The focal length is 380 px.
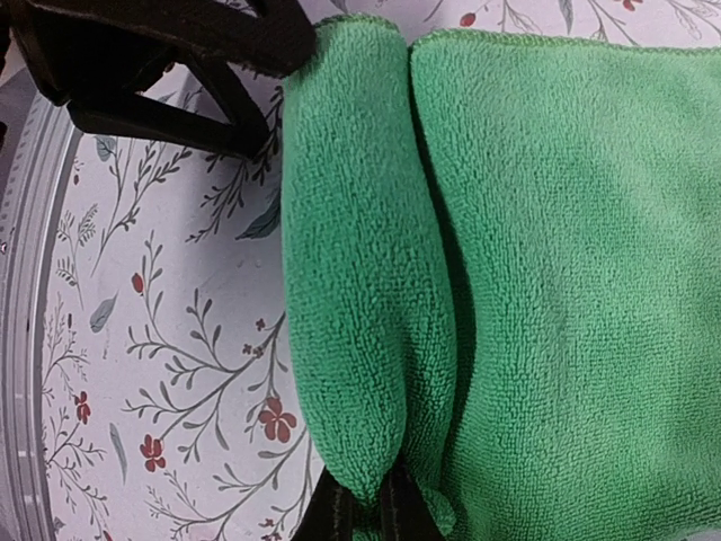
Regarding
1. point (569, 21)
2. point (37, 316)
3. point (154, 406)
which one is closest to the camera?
point (569, 21)

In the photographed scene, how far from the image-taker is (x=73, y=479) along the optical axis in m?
0.16

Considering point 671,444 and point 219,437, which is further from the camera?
point 219,437

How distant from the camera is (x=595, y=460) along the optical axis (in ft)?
0.25

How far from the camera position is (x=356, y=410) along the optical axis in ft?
0.25

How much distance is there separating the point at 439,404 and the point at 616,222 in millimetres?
65

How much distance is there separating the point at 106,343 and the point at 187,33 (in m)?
0.15

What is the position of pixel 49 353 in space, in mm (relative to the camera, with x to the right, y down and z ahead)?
(-195, 53, 180)

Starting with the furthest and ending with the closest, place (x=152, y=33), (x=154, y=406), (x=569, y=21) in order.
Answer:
(x=154, y=406), (x=569, y=21), (x=152, y=33)

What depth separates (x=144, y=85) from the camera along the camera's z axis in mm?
121

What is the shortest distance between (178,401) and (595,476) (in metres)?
0.15

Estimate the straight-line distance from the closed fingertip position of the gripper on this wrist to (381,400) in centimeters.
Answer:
3.1

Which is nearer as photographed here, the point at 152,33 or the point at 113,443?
the point at 152,33

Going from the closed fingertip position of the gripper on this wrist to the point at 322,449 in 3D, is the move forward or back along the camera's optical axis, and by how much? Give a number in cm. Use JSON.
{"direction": "back", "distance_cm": 1.7}

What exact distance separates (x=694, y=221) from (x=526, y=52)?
0.07 metres

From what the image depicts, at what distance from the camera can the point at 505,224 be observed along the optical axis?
0.299 ft

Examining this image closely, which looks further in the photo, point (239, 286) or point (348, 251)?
point (239, 286)

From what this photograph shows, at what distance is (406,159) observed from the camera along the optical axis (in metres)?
0.09

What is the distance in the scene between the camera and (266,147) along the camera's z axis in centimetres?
14.0

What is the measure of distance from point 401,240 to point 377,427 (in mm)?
40

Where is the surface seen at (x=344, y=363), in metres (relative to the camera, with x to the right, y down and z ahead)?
(-0.004, 0.019, 0.077)

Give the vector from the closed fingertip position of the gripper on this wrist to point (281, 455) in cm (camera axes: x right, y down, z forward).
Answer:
(-3.0, 1.3, 2.7)

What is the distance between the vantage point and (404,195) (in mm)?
85

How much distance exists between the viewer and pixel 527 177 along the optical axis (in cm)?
9.2

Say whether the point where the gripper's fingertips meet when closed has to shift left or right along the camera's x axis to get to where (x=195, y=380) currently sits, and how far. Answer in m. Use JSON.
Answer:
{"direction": "left", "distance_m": 0.067}

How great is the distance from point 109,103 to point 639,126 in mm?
171

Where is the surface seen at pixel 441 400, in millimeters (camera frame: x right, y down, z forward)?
(18, 31, 84)
